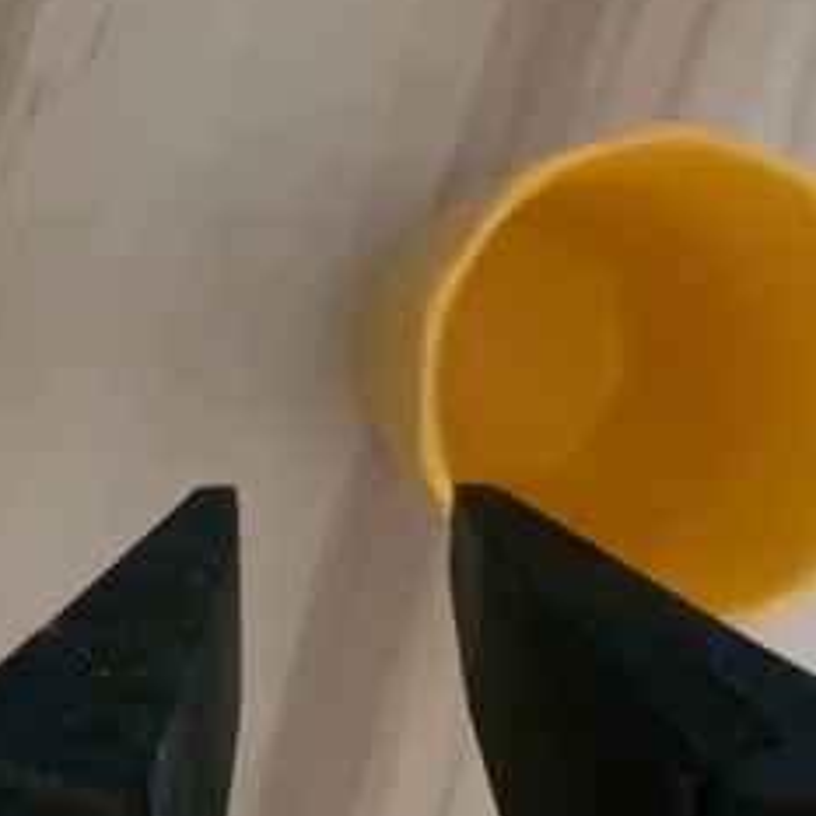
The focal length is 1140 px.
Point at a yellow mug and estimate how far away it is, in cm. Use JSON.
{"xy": [667, 369], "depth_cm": 27.2}
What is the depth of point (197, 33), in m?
0.280
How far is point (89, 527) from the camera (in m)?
0.286
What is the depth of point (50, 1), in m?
0.276
